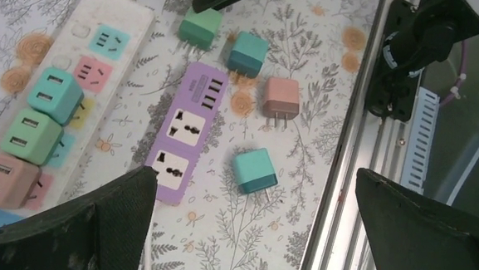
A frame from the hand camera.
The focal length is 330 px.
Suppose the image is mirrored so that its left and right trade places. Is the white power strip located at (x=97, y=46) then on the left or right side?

right

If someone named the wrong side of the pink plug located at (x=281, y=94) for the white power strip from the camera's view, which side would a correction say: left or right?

left

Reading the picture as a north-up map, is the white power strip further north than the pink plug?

yes

